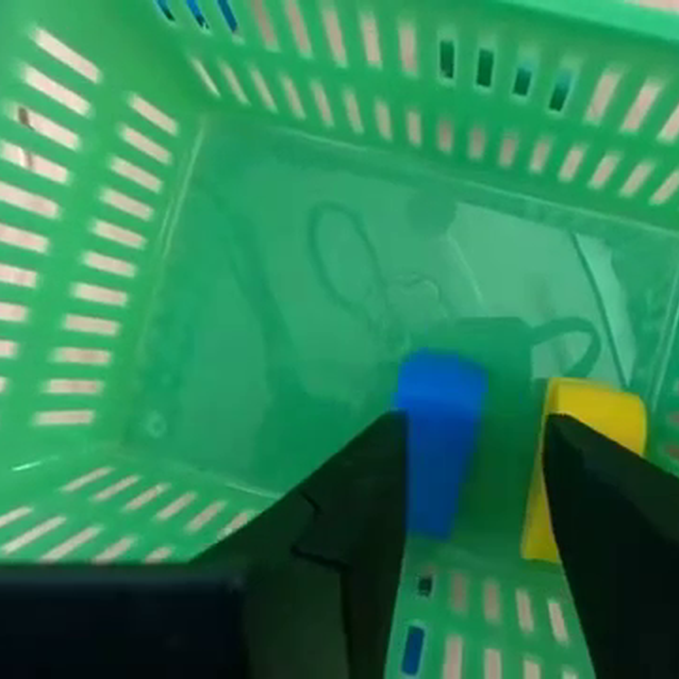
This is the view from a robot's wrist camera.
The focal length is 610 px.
Q1. Which of the yellow block at (596, 408) or the blue block at (438, 438) does not have the other one to its left, from the camera's view?
A1. The blue block.

Q2. Which object has less sideways clearance from the picture's right border, the blue block at (438, 438) or the yellow block at (596, 408)?
A2. The yellow block.

